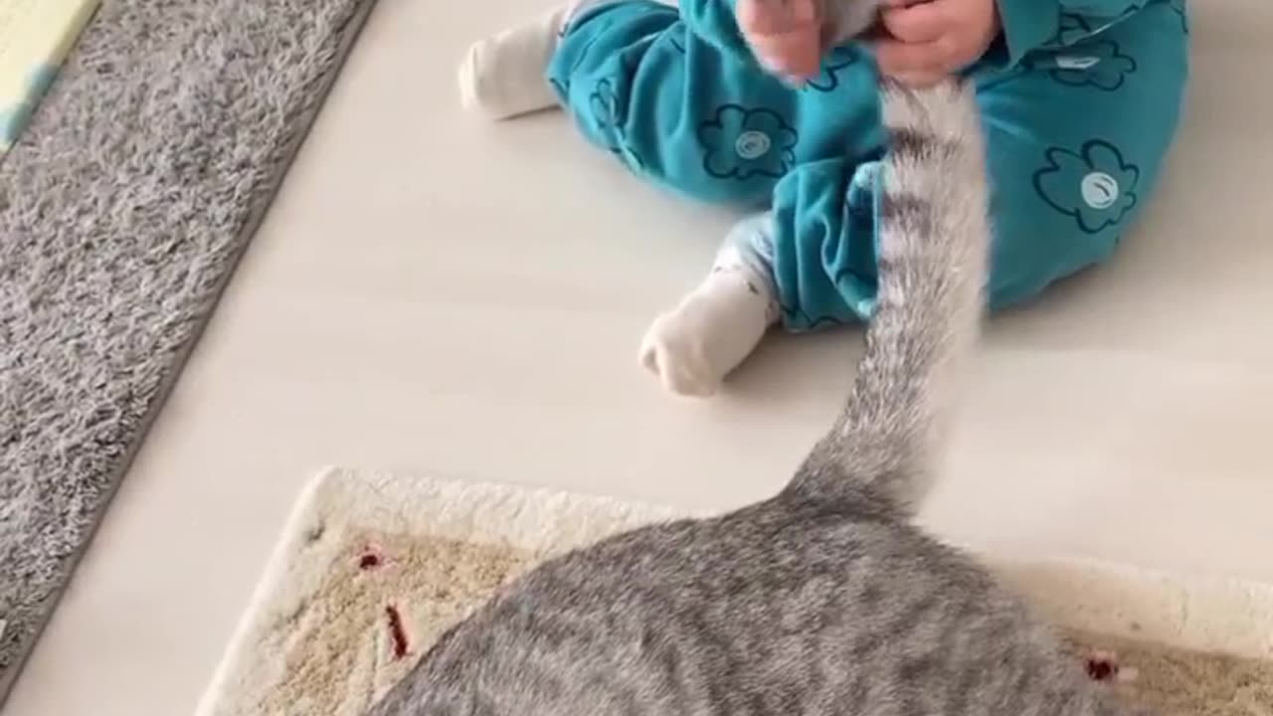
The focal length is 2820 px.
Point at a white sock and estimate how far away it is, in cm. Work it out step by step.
Pixel: (710, 327)
Edges: (662, 382), (760, 274)
Size in pixels = √((760 − 662)² + (382 − 274)²) = 146 px
Physical size ≈ 8.5 cm
Depth = focal length × physical size ÷ size in pixels = 2820 × 8.5 ÷ 146 = 164.2 cm
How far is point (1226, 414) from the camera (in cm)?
159.7
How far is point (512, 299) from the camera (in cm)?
174.0
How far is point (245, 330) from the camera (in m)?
1.763
